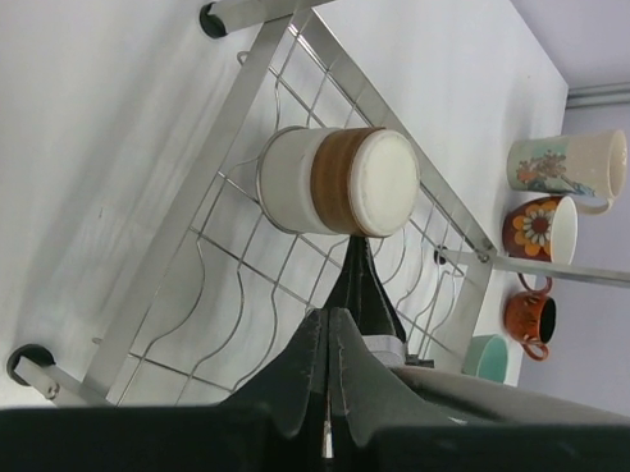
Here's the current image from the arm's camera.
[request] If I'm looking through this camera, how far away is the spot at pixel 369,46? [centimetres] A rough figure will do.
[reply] It's 49 centimetres away.
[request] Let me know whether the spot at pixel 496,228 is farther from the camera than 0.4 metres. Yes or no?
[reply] yes
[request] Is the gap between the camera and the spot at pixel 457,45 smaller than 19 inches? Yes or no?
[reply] no
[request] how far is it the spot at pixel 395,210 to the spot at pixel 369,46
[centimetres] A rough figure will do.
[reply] 24 centimetres or so.
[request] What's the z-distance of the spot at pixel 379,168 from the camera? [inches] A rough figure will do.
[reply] That's 12 inches.
